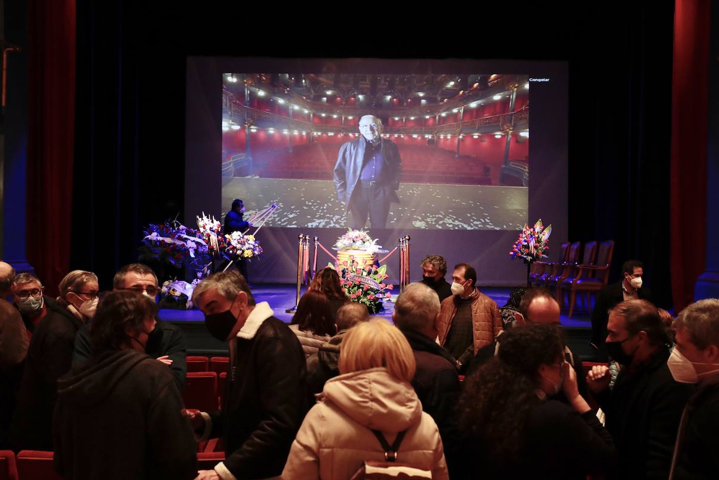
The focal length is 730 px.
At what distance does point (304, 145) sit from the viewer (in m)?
13.1

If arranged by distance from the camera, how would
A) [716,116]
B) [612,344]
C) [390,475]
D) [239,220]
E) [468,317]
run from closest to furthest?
1. [390,475]
2. [612,344]
3. [468,317]
4. [716,116]
5. [239,220]

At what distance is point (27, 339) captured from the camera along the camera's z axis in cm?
356

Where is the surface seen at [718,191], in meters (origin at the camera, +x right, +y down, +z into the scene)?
(3.56, -0.48, 7.27)

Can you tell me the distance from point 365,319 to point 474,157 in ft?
33.9

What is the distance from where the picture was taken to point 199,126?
12883 mm

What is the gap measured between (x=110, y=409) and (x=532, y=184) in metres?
11.7

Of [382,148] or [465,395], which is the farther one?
[382,148]

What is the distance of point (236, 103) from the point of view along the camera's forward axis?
12.9m

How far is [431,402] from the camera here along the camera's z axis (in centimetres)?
241

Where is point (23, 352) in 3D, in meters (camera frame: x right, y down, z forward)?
(-1.56, 0.52, 3.42)

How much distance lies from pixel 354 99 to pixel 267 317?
10902mm

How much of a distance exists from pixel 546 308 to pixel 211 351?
4652 mm

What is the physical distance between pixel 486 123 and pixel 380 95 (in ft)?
6.33

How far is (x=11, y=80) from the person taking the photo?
7292mm

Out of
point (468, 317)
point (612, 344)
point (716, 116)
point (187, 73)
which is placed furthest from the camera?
point (187, 73)

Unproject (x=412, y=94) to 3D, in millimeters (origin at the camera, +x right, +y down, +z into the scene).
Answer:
(934, -2560, 13008)

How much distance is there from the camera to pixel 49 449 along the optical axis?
10.4 feet

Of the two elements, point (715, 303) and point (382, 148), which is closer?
point (715, 303)

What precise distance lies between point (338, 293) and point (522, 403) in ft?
8.10

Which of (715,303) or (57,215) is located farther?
(57,215)

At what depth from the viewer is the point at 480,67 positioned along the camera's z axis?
12823mm

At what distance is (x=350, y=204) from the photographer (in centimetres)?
1302
